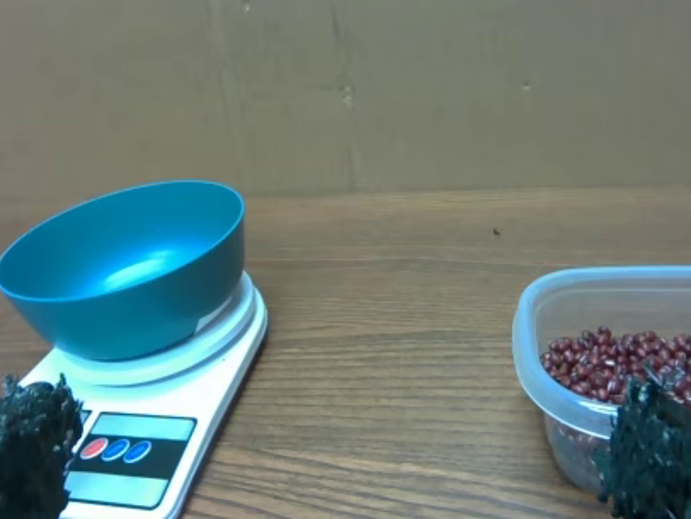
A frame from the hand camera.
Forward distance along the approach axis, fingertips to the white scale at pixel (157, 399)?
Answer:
In the pointing direction, the distance still to close between the jaws and the white scale is 18.9 centimetres.
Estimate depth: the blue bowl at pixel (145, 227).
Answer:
The z-distance from the camera to the blue bowl is 45.6 centimetres.
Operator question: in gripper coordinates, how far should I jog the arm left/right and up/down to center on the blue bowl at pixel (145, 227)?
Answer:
The sideways and vertical offset from the gripper's axis to the blue bowl at pixel (145, 227) is 17.2 centimetres to the left and 13.1 centimetres down.
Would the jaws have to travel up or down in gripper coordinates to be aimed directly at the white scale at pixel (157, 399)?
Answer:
To aim directly at the white scale at pixel (157, 399), the end effector must shift, in its own frame, down.
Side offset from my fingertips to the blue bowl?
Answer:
The side-to-side move that centers the gripper on the blue bowl is 17.2 centimetres to the left.
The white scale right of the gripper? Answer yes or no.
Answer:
No
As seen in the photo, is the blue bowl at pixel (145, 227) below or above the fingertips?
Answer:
The blue bowl at pixel (145, 227) appears above the fingertips in the photo.
